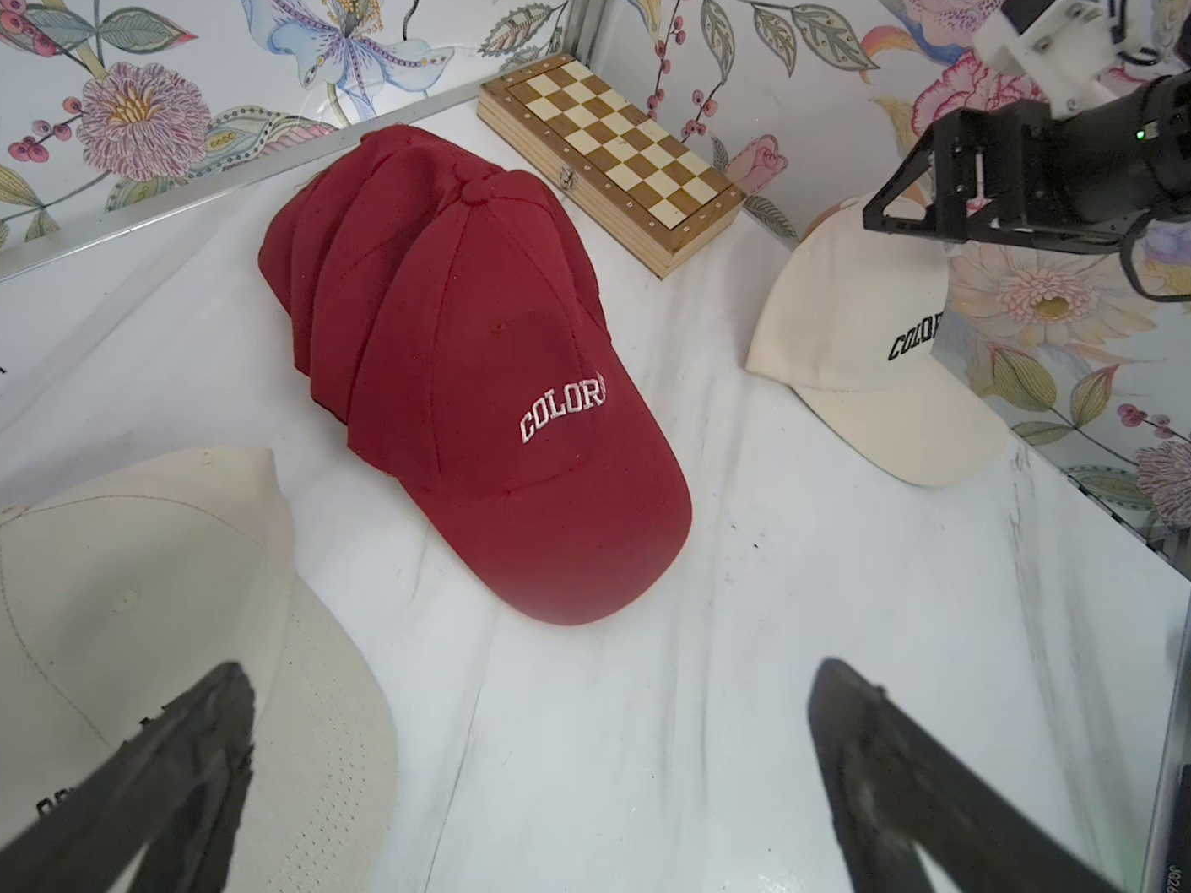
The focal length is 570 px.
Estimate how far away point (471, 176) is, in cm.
29.9
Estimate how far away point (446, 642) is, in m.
0.309
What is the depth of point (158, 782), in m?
0.073
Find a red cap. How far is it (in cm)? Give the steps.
Location: (500, 413)
Edges: (417, 237), (587, 620)
Size in pixels = sqrt((587 - 417)**2 + (620 - 237)**2) = 419 px
Physical size ~ 21.6 cm
Distance from the camera = focal length * physical size / size in pixels = 570 * 21.6 / 419 = 29.4 cm
